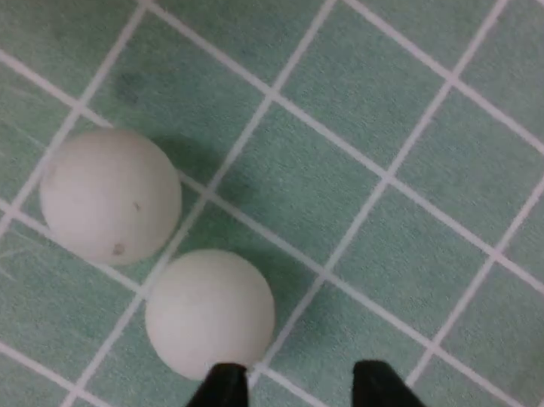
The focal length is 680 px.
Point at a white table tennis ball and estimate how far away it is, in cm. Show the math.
Position in the image: (209, 313)
Edge pixels: (146, 329), (272, 295)
Span in pixels = sqrt((272 - 146)**2 + (329 - 295)**2) = 131 px
Real span ~ 3.9 cm
Depth = focal length * real span / span in pixels = 680 * 3.9 / 131 = 20.2 cm
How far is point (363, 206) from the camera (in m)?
0.235
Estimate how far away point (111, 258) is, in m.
0.195
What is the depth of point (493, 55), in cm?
23.5
